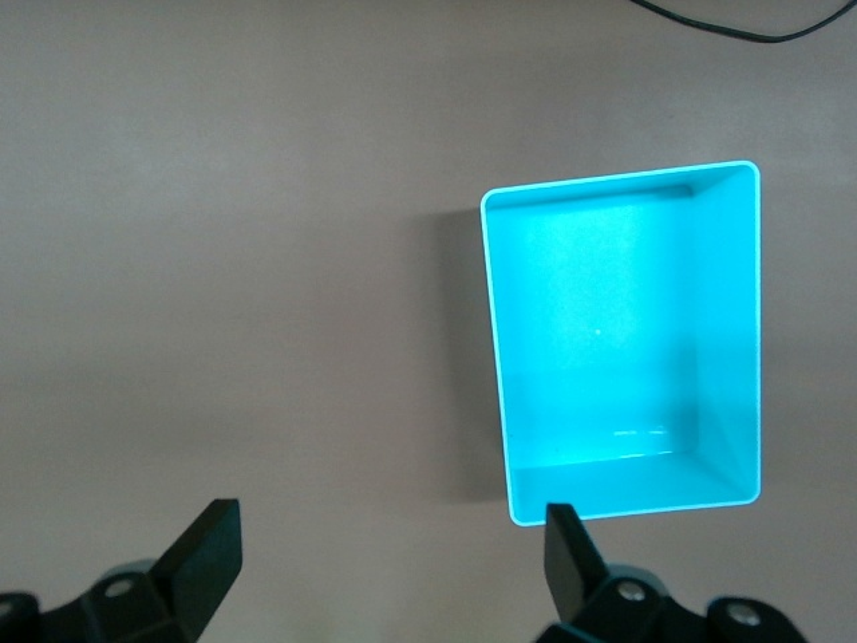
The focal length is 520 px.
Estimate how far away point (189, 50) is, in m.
0.522
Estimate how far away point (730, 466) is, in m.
0.520
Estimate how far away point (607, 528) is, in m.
0.597
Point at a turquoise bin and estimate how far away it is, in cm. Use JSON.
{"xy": [623, 275], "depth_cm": 55.2}
